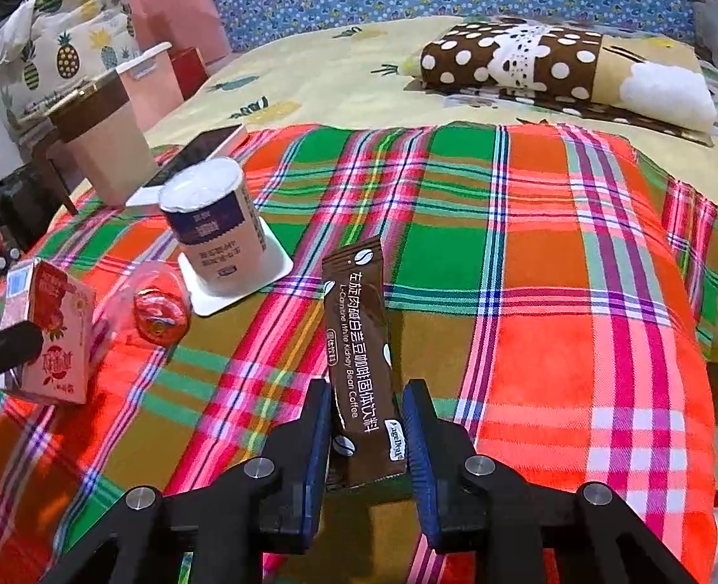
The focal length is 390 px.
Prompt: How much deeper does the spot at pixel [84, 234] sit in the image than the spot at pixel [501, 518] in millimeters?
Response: Approximately 266 mm

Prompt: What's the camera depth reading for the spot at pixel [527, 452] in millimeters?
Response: Approximately 122 mm

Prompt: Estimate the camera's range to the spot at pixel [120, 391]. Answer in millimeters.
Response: Approximately 184 mm

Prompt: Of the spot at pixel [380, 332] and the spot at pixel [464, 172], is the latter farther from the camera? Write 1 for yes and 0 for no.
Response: 1

